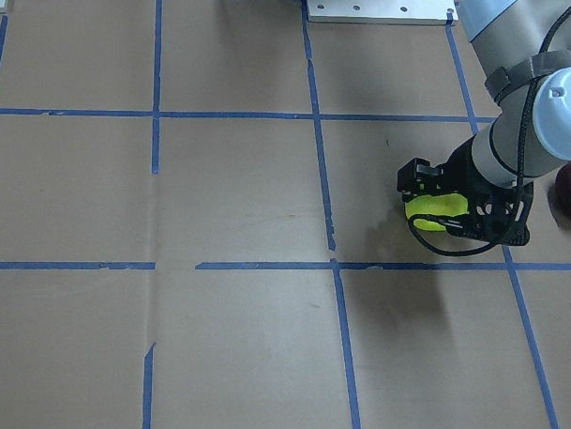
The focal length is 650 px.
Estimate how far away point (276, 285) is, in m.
0.843
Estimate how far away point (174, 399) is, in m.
0.769
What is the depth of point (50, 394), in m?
0.766
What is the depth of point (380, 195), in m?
0.915
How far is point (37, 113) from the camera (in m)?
0.961
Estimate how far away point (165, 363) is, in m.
0.791
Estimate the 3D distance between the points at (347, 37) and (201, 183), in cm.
36.4
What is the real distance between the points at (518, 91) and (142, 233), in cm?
48.5
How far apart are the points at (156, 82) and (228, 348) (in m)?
0.415
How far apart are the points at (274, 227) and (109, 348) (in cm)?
26.7
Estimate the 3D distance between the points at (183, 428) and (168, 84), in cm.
49.3
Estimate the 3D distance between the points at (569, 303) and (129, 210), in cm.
59.3
